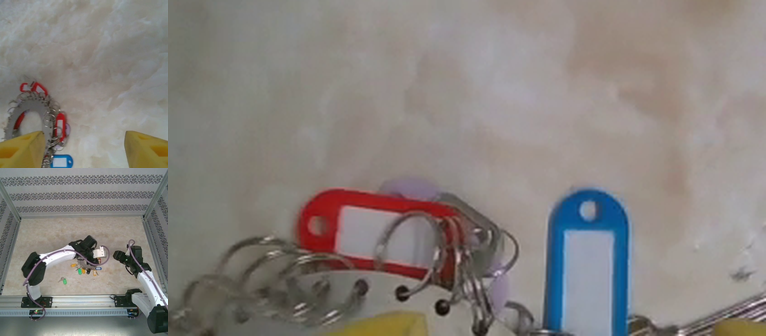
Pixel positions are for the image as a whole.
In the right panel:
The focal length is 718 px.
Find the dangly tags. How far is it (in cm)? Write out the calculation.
Location: (585, 275)
Edge pixels: (547, 274), (628, 278)
Span in the image = √((628 − 547)² + (278 − 274)²) = 81 px
Physical span ≈ 2.3 cm
Distance = focal length × physical span ÷ span in the image = 718 × 2.3 ÷ 81 = 20.4 cm
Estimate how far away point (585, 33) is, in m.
0.220
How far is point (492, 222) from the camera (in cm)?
20.7
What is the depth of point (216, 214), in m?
0.208
